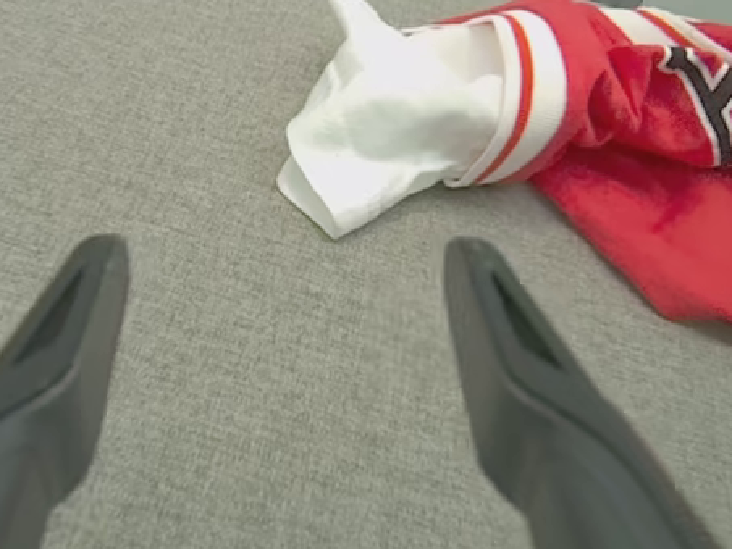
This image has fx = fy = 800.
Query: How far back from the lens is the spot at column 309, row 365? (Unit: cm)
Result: 20.3 centimeters
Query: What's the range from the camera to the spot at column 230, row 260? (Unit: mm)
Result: 218 millimeters
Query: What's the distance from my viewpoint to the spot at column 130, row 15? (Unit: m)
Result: 0.287 meters
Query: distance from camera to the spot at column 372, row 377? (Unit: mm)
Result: 206 millimeters
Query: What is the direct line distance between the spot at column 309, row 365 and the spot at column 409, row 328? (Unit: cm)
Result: 3.2 centimeters
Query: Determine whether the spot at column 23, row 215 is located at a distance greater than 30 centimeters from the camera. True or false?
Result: False
